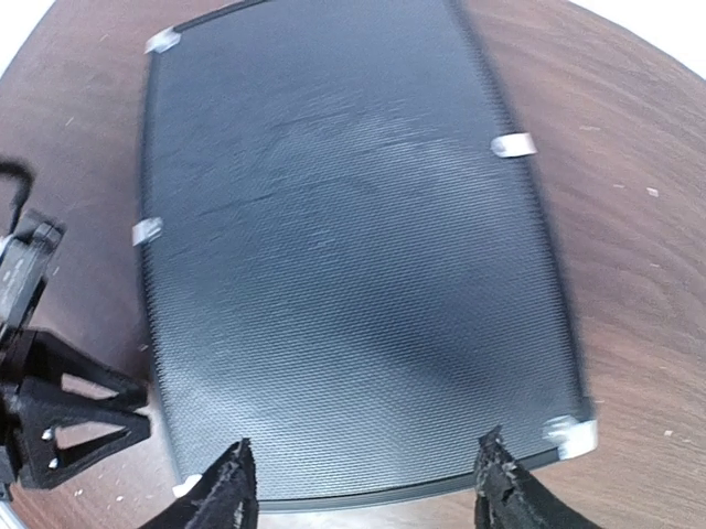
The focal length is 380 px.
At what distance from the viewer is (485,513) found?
7.9cm

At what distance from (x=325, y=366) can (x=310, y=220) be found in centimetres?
6.4

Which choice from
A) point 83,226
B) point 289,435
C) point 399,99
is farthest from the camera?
point 83,226

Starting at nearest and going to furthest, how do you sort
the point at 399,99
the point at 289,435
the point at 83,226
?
1. the point at 289,435
2. the point at 399,99
3. the point at 83,226

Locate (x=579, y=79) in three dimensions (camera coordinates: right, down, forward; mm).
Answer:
(170, -140, 229)

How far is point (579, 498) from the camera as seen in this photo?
181 mm

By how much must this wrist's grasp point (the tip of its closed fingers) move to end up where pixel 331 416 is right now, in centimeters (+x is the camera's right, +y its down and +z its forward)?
(-1.3, 1.1, 5.7)

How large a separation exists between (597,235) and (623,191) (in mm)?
43

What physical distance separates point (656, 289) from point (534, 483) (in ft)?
0.706

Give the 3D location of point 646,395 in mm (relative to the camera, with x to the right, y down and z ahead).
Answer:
(193, 89, 188)

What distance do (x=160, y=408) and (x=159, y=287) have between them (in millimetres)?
61

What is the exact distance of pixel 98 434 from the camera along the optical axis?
0.222m

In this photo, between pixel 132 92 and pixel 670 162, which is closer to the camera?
pixel 670 162

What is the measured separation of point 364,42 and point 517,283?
148 mm

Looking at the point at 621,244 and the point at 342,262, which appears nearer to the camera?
the point at 342,262

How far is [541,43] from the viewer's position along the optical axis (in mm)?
237

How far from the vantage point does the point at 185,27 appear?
199 mm

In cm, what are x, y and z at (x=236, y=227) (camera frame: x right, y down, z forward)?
(-5.7, -1.6, 16.8)

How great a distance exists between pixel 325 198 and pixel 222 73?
0.342 ft

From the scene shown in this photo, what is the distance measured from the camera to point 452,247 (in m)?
0.157

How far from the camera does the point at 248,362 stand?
0.515 feet

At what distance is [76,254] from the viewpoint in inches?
9.74

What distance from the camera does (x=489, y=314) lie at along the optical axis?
15.0 cm

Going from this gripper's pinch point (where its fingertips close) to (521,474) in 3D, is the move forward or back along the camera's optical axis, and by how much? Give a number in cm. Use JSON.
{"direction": "back", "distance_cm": 2.4}

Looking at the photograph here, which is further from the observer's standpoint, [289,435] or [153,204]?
[153,204]

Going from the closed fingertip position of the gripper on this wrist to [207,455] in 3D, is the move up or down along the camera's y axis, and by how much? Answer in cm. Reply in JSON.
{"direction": "down", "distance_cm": 3.7}

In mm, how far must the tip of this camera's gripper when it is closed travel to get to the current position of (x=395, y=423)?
57
